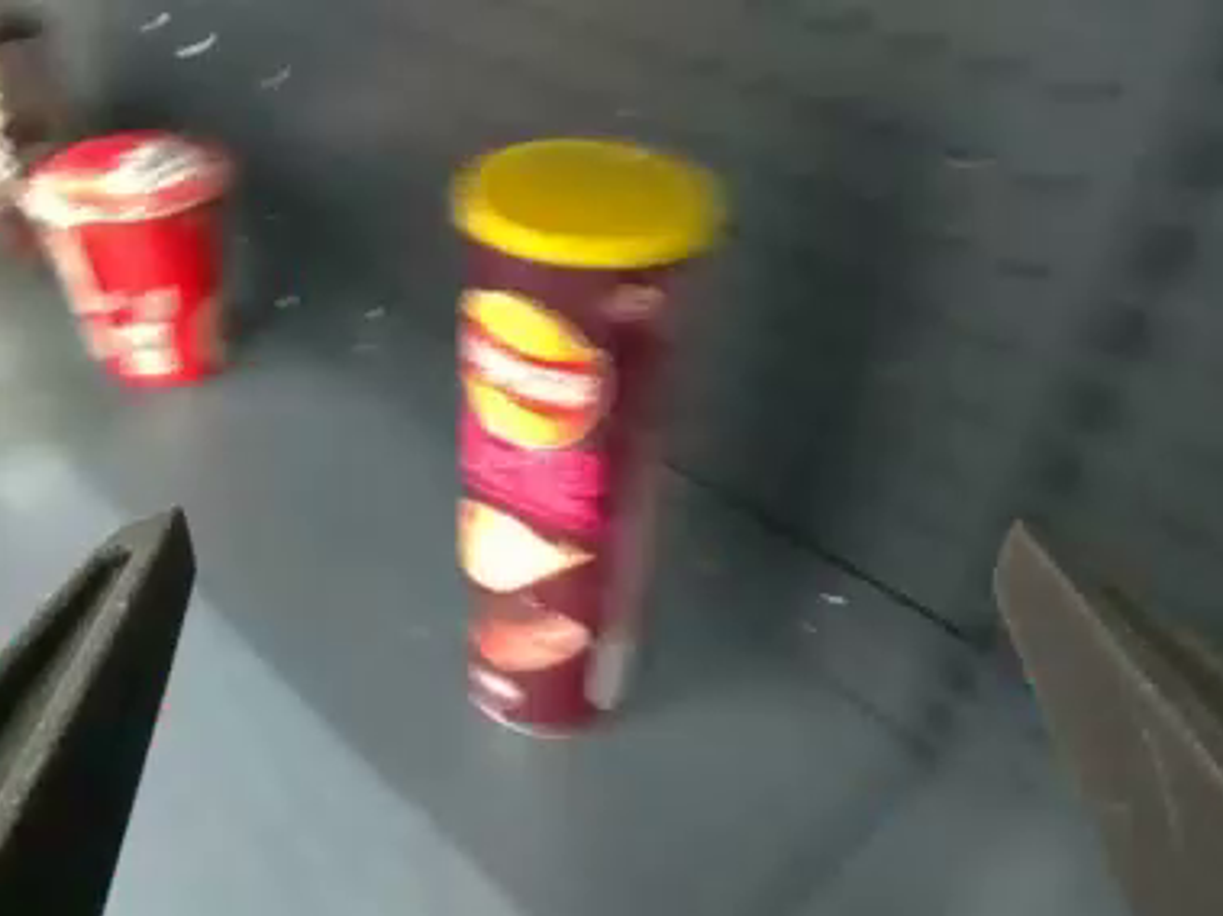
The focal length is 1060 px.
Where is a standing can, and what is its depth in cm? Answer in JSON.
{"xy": [566, 420], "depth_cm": 33.4}
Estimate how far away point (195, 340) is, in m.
0.58
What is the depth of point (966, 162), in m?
0.32
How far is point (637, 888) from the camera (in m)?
0.38
